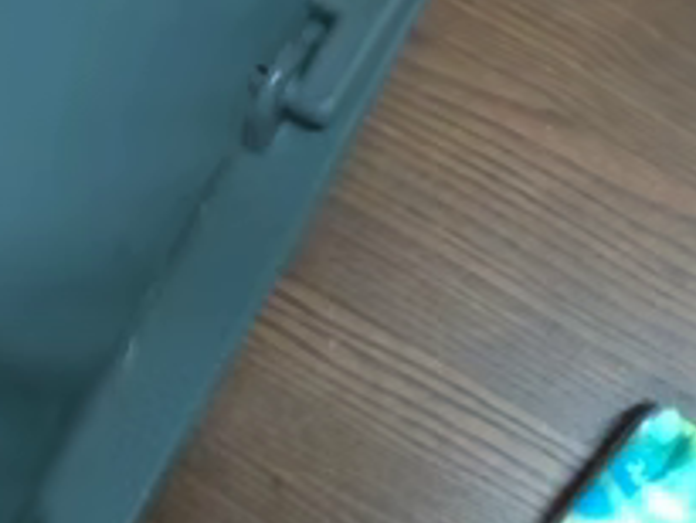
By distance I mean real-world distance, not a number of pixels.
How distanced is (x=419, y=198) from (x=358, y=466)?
11.6 cm

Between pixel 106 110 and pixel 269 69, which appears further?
pixel 106 110

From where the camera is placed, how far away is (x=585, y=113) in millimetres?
481

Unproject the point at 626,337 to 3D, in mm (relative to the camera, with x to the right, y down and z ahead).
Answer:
(120, 33, 462)

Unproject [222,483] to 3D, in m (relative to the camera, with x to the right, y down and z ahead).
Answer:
(-0.049, 0.090, 0.458)

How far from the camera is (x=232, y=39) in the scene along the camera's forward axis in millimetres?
464

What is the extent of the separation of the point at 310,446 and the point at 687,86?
0.748ft

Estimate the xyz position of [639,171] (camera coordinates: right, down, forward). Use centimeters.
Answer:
(12.9, -4.0, 47.5)

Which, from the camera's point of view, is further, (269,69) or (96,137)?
(96,137)

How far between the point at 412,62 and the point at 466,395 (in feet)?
0.480

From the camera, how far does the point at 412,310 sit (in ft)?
1.534

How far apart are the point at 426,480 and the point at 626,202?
14.8 cm

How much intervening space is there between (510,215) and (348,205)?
69 mm

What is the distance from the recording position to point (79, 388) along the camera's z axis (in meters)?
0.442

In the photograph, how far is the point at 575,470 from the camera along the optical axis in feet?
1.483

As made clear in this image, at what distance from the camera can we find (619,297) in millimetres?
465

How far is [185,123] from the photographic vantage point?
0.459 metres

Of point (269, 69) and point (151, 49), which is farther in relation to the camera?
point (151, 49)

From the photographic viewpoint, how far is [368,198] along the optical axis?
0.477m

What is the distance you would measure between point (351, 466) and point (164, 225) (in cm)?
12.1

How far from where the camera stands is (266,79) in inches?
7.68
